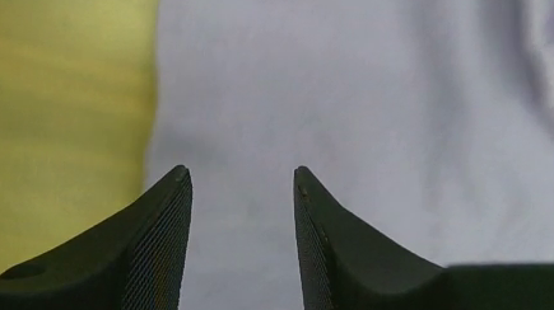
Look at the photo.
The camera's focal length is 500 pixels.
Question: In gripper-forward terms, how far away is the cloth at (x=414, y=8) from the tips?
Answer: About 9.1 centimetres

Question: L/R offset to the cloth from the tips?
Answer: Right: 7.2 centimetres

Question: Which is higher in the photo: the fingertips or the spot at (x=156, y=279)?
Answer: The fingertips

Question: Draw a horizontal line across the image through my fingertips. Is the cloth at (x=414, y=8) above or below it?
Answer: Above

